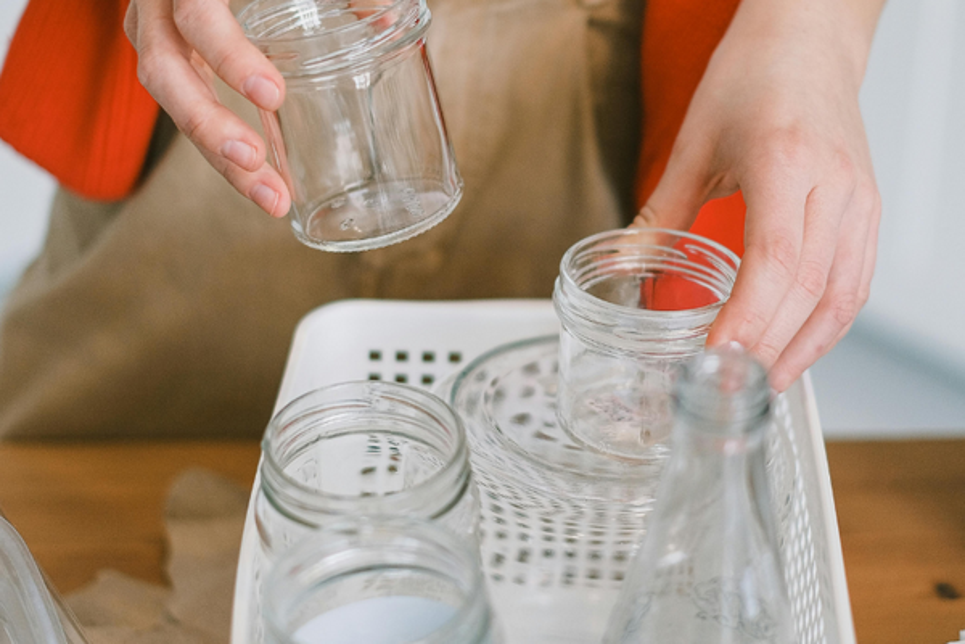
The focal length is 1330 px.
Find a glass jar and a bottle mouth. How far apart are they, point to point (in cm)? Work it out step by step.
Glass jar: pixel (632, 332), depth ≈ 47.6 cm
Bottle mouth: pixel (365, 453), depth ≈ 45.6 cm
Offset in the image plane ≈ 10.2 cm
Depth offset = 47.6 - 45.6 = 2.0 cm
Total distance = √(offset in the image plane² + depth offset²) = √(10.2² + 2.0²) = 10.4 cm
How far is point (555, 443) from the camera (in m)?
0.506
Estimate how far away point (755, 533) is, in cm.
39.4
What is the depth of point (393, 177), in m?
0.531
